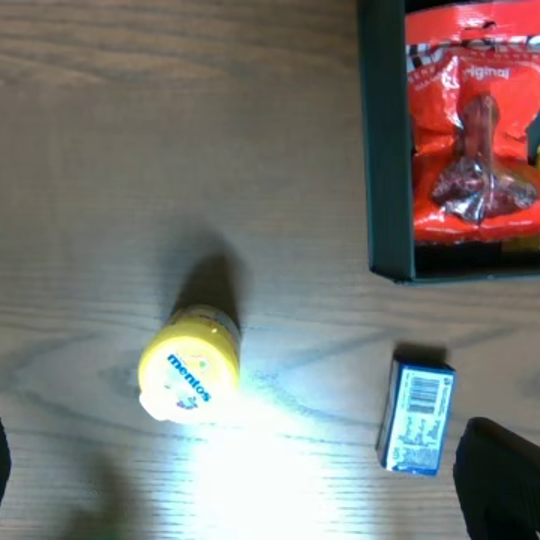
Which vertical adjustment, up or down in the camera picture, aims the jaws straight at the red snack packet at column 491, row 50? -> up
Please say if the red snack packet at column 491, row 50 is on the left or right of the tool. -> right
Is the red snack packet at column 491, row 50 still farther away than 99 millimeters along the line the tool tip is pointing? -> yes
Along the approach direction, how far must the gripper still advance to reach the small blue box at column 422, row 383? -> 193 millimeters
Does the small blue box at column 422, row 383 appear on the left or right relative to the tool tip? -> right
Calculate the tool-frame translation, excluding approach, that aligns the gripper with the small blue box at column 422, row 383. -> right: 133 millimeters, then down: 142 millimeters
